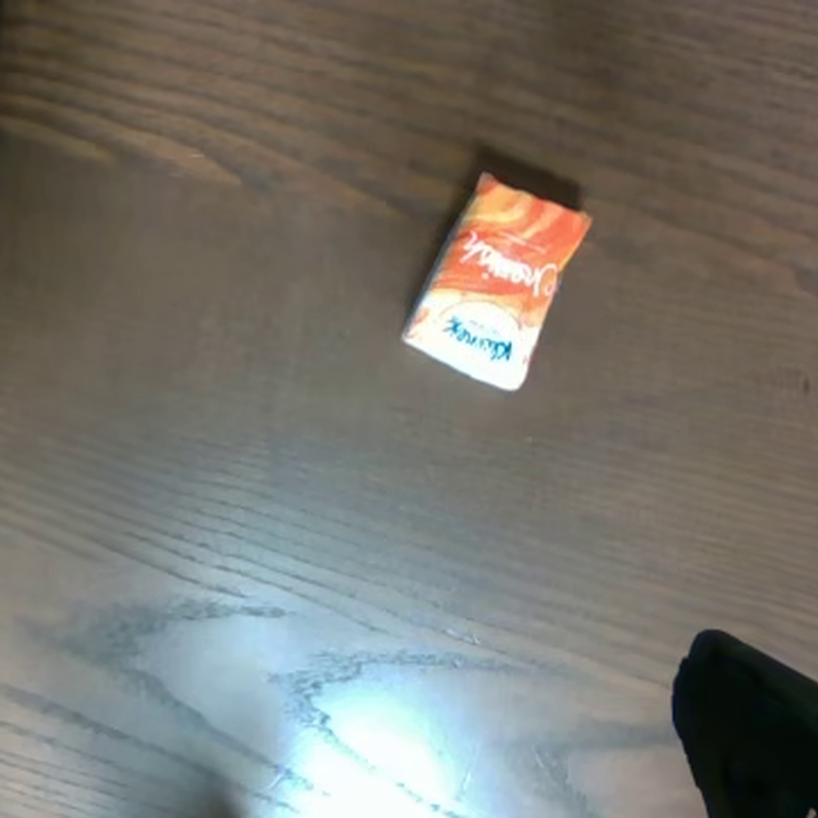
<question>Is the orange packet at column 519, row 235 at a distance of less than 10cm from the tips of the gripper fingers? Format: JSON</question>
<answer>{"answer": false}</answer>
